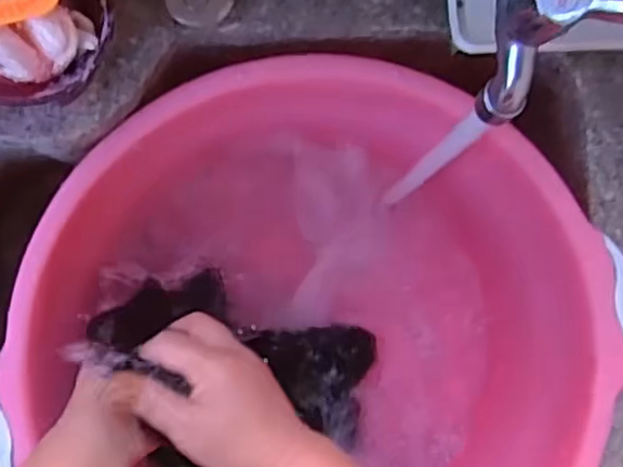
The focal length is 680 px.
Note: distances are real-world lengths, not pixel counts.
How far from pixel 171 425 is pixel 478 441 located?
0.994 ft

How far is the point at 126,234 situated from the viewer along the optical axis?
0.549m

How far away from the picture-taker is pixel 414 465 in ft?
2.005

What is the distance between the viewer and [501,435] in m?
0.579

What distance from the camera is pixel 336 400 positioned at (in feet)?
1.986

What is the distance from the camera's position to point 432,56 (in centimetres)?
49.4

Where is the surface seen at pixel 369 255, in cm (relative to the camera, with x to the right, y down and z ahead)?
(5.3, 2.2, 63.4)

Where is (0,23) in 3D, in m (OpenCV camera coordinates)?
(-0.155, -0.104, 0.340)

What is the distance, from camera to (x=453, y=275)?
2.119 feet

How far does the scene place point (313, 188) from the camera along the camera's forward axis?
60.2 cm

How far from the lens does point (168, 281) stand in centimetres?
56.6

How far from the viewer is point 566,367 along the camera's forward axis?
0.521 m

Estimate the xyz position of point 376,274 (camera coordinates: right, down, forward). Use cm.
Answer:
(6.1, 3.9, 63.7)

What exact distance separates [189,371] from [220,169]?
0.199 meters

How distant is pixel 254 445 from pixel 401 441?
0.233 meters

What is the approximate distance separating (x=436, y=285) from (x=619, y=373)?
0.654 feet
